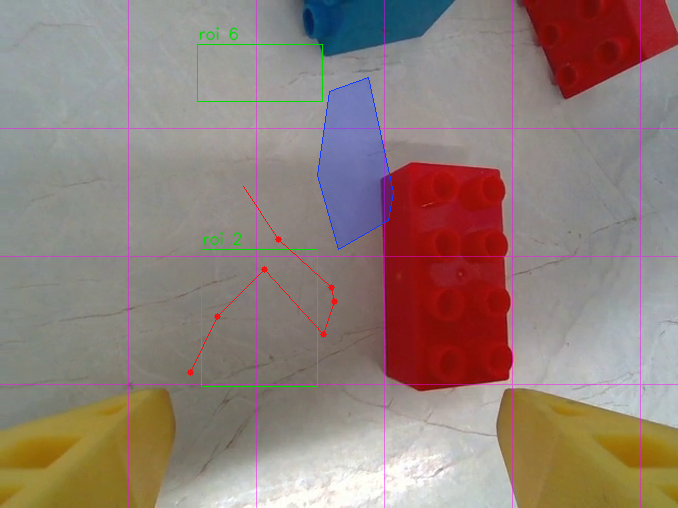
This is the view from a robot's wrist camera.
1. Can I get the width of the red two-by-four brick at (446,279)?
1.4 in
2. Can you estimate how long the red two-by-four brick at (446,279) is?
2.4 in
